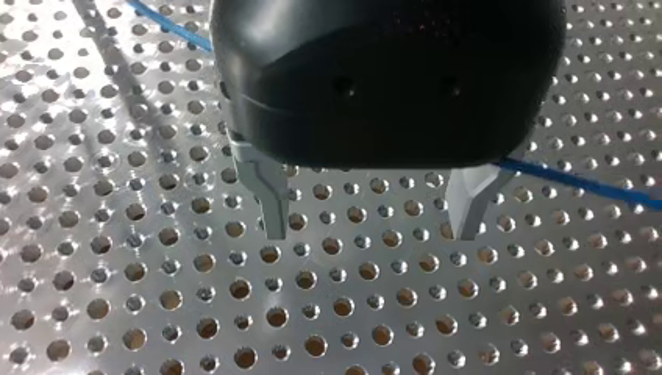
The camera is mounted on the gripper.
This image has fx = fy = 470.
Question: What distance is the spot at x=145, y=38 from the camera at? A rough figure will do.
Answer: 0.26 m

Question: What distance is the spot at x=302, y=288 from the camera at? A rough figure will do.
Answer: 0.21 m

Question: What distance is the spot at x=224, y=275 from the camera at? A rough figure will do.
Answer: 0.20 m

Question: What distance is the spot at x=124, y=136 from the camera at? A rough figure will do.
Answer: 0.23 m

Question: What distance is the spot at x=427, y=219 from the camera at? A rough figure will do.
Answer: 0.23 m

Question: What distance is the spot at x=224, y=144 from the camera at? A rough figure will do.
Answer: 0.24 m

